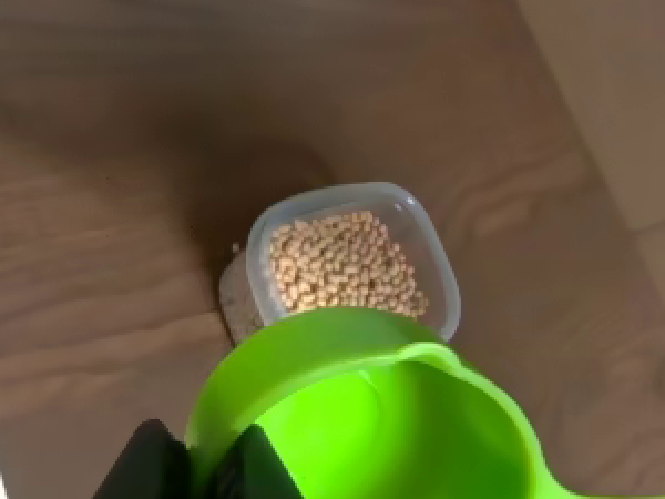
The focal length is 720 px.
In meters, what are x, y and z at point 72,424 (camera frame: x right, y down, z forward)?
(-0.141, 0.095, 0.376)

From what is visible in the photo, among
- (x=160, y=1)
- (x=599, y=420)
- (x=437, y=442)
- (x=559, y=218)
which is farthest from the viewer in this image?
(x=559, y=218)

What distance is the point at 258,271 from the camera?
40.8 centimetres

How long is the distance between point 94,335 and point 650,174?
0.68m

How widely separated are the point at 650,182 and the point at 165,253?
0.62 meters

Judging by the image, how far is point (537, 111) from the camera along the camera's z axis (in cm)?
83.6

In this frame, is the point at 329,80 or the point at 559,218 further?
the point at 559,218

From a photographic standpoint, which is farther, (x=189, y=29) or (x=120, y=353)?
(x=189, y=29)

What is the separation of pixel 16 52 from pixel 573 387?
0.56m

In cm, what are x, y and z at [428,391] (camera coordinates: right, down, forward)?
(1.3, 1.9, 10.4)

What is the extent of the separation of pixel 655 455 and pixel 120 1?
0.64 meters

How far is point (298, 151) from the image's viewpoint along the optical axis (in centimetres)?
56.0

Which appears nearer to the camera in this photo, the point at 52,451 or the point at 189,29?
the point at 52,451

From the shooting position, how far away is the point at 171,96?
0.49 m

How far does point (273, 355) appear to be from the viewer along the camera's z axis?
0.09 metres

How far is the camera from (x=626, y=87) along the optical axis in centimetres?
85.5

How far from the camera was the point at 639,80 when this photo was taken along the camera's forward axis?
0.84m

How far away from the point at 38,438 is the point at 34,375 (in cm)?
3.2

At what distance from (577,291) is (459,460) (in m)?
0.70

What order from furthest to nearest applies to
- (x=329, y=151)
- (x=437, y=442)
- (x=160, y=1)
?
(x=329, y=151), (x=160, y=1), (x=437, y=442)

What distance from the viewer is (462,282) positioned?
646 millimetres

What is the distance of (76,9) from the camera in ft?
1.51

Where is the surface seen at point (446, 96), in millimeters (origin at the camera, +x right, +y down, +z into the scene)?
(108, -150, 725)
